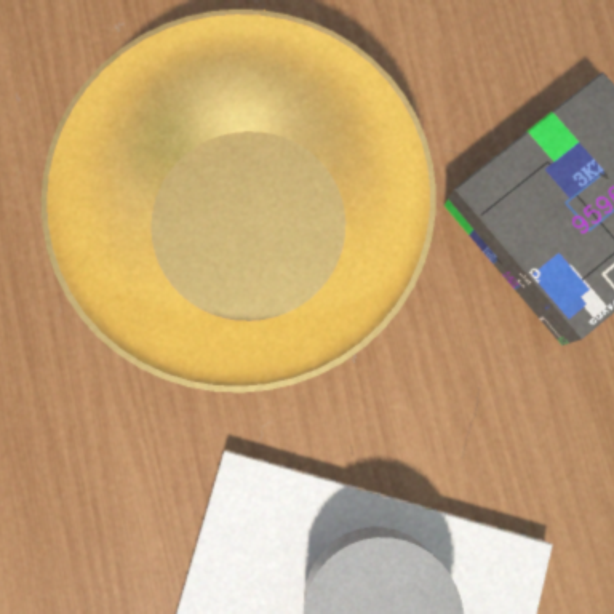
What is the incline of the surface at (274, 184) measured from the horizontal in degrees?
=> Around 0°.
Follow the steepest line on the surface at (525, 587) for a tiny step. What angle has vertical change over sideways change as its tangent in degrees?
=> Around 0°.
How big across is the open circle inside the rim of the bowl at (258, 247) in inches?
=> Around 4.7 inches.
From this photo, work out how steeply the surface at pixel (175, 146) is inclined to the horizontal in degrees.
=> Around 42°.
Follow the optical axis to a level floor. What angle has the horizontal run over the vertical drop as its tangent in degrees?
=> Around 8°.
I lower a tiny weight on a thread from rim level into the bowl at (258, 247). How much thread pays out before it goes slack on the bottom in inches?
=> Around 1.5 inches.
